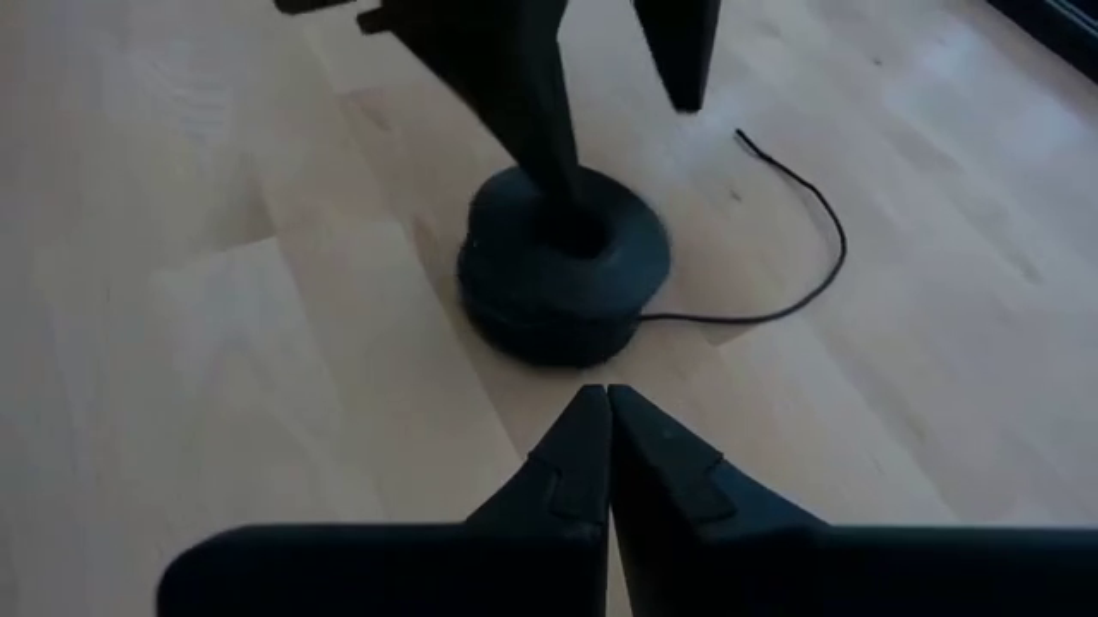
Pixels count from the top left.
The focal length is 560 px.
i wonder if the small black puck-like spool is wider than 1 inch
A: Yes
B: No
A: Yes
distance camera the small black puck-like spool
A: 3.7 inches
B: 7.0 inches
B: 7.0 inches
